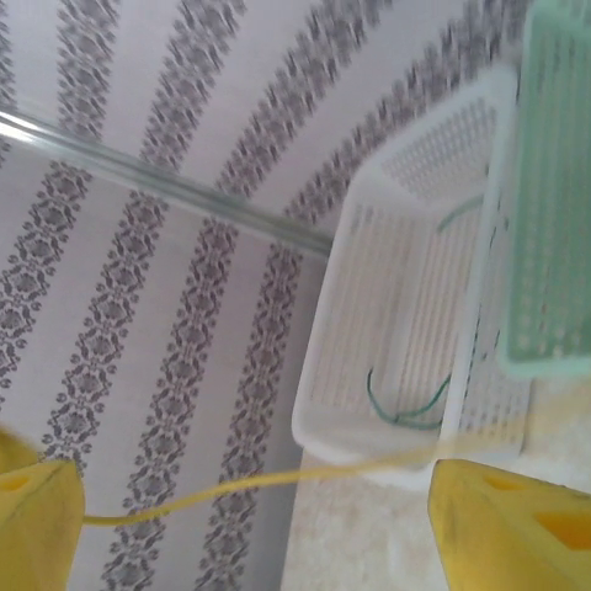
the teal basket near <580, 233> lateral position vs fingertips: Right by 255mm
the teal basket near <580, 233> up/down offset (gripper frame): Down by 43mm
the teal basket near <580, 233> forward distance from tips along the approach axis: 289mm
